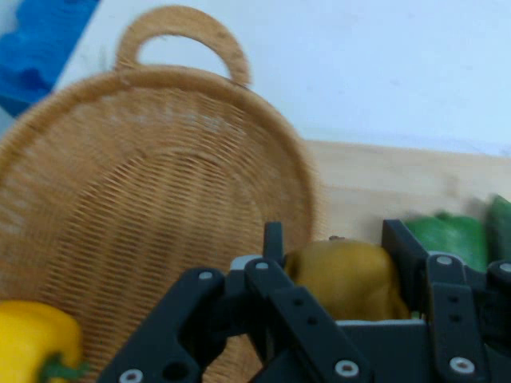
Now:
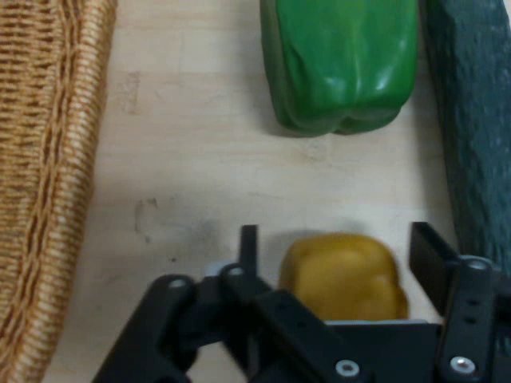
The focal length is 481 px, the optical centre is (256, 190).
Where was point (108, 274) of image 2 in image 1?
out of view
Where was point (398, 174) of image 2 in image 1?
hidden
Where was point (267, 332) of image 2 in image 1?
on the gripper
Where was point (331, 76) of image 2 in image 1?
hidden
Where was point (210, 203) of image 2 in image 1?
hidden
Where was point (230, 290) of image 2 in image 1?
on the gripper
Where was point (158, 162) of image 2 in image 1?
hidden
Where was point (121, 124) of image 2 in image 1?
hidden
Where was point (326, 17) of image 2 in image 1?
hidden
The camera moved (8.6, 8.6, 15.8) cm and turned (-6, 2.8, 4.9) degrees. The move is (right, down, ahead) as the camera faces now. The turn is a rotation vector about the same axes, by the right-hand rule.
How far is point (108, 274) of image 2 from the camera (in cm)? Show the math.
Match in image 1: out of view, so can't triangulate
Estimated depth ≈ 23.2 cm
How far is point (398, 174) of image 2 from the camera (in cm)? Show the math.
Match in image 1: hidden, so can't triangulate
Estimated depth ≈ 24.8 cm
